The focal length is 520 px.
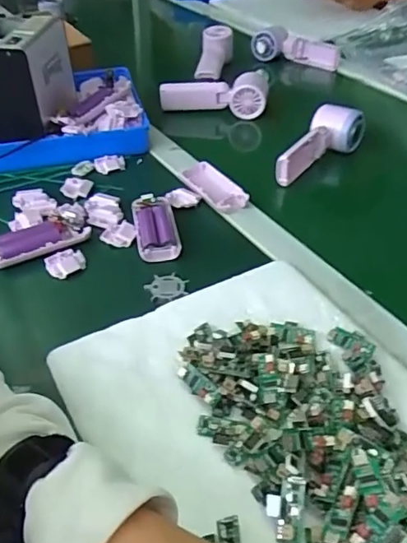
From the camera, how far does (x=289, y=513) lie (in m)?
0.32

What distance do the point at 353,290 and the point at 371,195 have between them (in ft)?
2.24

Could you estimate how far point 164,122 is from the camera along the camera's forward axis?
0.84 meters

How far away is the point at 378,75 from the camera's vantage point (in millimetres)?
919

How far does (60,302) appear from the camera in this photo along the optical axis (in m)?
0.50

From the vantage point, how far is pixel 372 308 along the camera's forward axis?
0.48m

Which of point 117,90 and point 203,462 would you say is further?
point 117,90

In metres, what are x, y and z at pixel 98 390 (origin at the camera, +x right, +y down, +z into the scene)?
(-0.085, 0.096, 0.415)

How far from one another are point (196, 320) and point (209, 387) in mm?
81

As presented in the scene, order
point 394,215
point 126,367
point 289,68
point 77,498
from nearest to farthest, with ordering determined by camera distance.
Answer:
point 77,498 → point 126,367 → point 289,68 → point 394,215

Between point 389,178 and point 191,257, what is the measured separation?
675 millimetres

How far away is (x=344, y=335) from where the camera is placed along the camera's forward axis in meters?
0.44

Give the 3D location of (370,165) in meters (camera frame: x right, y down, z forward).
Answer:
(0.339, -0.215, 1.080)

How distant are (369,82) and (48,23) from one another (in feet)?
1.78

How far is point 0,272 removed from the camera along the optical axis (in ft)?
1.73

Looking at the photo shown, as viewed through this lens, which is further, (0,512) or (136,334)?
(136,334)

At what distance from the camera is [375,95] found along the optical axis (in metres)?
0.93

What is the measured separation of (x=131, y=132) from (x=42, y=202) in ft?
0.55

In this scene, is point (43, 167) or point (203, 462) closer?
point (203, 462)

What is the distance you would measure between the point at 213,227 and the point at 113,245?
0.11m

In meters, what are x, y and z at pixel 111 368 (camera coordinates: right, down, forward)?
(-0.076, 0.080, 0.427)

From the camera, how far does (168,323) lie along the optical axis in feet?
1.49

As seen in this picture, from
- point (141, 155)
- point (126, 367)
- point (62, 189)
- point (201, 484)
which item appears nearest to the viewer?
point (201, 484)
